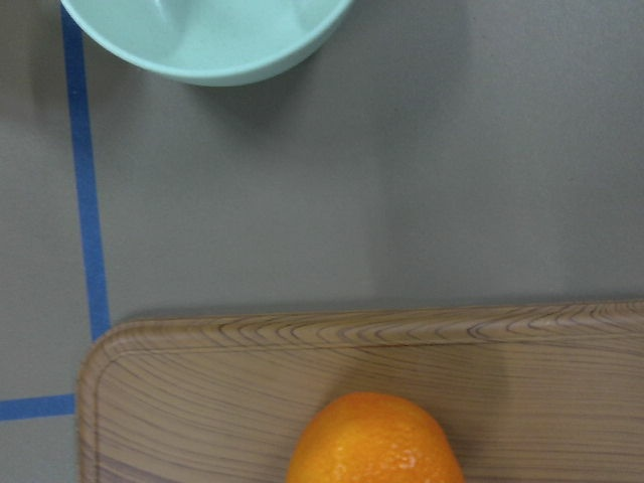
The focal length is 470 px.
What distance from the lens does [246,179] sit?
23.3 cm

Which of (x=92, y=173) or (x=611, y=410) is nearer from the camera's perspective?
(x=611, y=410)

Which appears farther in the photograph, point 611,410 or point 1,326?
point 1,326

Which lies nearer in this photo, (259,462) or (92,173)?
(259,462)

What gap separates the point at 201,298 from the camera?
231 mm

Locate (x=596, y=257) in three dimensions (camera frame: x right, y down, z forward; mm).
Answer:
(132, 6, 225)

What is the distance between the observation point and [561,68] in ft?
0.753

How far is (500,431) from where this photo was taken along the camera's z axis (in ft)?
0.694

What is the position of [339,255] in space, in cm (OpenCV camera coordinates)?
(0.8, 0.5, 23.0)

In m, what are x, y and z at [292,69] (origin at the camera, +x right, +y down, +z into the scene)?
(-0.015, -0.087, 0.235)

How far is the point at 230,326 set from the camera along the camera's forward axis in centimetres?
22.1

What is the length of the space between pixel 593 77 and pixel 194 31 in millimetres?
197

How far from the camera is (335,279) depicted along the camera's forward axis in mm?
229

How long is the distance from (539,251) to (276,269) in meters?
0.128

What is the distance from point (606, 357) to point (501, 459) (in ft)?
0.216

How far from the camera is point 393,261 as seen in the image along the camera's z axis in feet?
0.750

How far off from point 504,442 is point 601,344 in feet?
0.204

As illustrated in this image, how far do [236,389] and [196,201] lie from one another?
9.3 cm

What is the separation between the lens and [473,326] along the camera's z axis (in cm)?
21.5

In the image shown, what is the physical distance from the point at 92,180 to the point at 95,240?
3.1 cm

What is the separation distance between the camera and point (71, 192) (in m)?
0.237
